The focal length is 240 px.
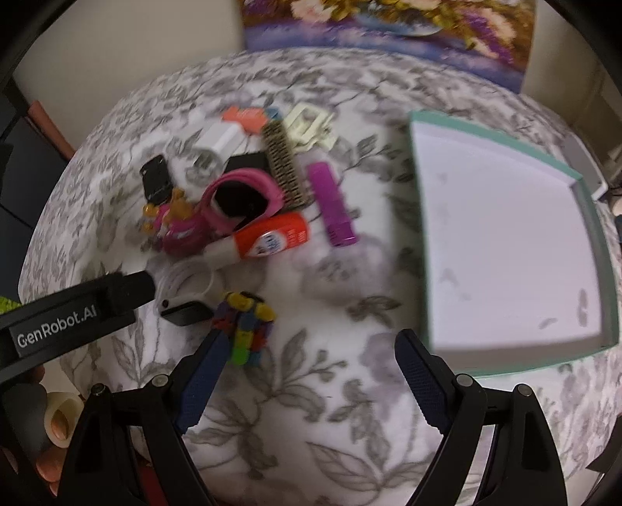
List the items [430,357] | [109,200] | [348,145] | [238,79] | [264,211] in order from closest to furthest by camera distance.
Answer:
[430,357] → [264,211] → [348,145] → [109,200] → [238,79]

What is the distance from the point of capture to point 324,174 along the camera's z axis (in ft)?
0.619

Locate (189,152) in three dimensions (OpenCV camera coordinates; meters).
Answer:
(-0.146, -0.138, 0.238)

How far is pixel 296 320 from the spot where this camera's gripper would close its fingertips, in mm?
32

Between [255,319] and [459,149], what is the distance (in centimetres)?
25.0

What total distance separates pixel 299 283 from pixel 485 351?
149 millimetres

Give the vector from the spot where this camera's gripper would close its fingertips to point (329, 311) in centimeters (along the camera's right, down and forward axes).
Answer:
(1.2, -0.7, 3.1)

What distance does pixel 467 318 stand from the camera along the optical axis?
14.2cm

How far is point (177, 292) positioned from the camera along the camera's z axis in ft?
0.580

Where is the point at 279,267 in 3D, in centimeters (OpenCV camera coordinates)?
(-2.2, 0.0, 17.5)

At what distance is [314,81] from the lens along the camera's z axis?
25.7 cm

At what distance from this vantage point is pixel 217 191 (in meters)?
0.170

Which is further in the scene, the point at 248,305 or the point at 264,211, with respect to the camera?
the point at 264,211

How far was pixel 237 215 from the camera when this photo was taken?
193 millimetres

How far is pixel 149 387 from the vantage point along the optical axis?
0.062 metres

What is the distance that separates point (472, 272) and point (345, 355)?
0.379 ft

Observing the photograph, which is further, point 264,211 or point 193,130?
point 193,130

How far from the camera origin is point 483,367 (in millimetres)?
128

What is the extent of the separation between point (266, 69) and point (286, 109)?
16.8 cm

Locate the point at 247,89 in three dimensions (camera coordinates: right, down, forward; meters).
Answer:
(-0.086, -0.247, 0.257)

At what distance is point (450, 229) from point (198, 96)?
16.63 inches

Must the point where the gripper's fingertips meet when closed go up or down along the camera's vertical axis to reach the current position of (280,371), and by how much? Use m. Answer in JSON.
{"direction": "down", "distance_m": 0.033}

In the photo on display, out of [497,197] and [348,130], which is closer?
[497,197]

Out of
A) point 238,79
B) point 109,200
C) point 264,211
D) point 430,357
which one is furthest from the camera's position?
point 238,79

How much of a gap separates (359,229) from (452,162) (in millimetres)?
127

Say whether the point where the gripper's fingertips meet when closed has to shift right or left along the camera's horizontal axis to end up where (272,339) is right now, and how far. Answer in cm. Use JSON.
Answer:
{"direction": "left", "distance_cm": 2.7}

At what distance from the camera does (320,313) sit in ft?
0.524
